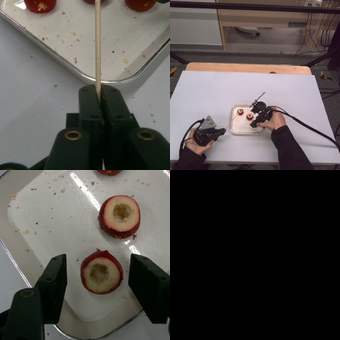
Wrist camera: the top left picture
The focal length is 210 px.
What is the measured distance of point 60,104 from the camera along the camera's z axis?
0.476ft

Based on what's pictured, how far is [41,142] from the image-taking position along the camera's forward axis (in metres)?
0.129

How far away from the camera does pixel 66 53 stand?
0.166 m

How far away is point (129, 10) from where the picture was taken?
20.3 centimetres

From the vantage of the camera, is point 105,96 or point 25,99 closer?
point 105,96

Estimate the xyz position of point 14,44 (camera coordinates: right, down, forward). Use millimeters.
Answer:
(-57, -33, 168)

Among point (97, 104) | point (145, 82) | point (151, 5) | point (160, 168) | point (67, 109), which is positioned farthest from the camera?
point (151, 5)

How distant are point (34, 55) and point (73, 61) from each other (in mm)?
32

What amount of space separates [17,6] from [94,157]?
163 mm

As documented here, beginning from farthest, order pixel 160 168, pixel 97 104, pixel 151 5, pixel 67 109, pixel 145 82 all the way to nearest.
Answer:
1. pixel 151 5
2. pixel 145 82
3. pixel 67 109
4. pixel 97 104
5. pixel 160 168

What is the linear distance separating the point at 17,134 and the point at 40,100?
0.028 metres

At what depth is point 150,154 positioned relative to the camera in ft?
0.199

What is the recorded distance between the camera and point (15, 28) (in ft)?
0.532

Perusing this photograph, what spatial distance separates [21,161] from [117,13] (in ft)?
0.497

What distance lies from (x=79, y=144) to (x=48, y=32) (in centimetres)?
13.1

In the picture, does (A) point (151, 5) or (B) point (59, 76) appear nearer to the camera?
(B) point (59, 76)

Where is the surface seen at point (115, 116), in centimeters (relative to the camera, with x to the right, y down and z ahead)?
(1.1, 1.2, 7.7)

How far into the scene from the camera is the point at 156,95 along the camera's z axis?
6.22 inches

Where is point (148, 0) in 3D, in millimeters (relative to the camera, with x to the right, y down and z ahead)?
(56, -75, 190)

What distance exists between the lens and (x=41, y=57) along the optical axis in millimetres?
165

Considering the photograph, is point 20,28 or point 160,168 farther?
point 20,28

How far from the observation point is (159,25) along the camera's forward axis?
19.6 centimetres

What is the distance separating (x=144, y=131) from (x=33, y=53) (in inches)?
4.72
